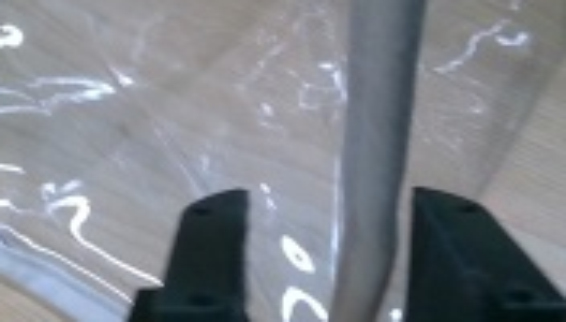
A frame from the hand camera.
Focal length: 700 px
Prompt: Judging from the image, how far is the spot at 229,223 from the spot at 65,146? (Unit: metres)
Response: 0.15

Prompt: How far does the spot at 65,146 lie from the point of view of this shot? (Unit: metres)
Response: 0.23

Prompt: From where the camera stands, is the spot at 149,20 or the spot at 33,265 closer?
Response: spot at 33,265

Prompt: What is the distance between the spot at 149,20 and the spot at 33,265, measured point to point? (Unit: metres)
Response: 0.10

